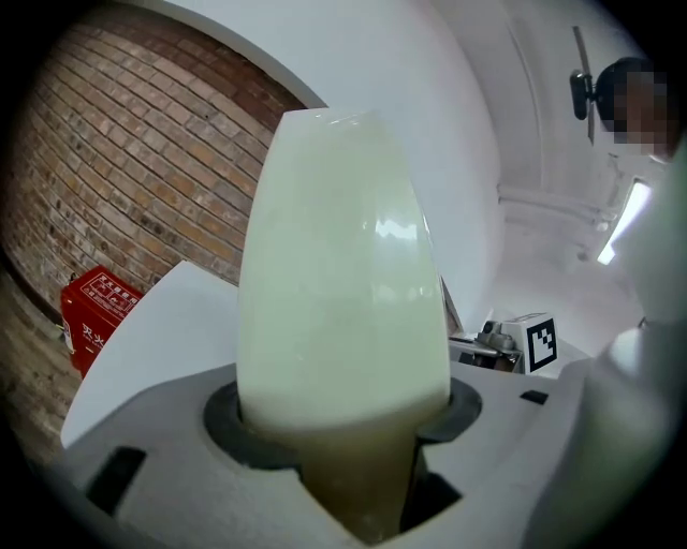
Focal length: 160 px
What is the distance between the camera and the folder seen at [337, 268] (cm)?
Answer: Close to 7 cm.
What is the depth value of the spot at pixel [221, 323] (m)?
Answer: Estimated at 0.36 m.
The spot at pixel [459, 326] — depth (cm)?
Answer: I'd estimate 212 cm.
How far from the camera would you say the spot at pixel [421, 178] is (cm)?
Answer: It's roughly 66 cm from the lens.
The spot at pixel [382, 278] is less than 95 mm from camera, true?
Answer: Yes.
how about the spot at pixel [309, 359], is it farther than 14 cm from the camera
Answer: No.
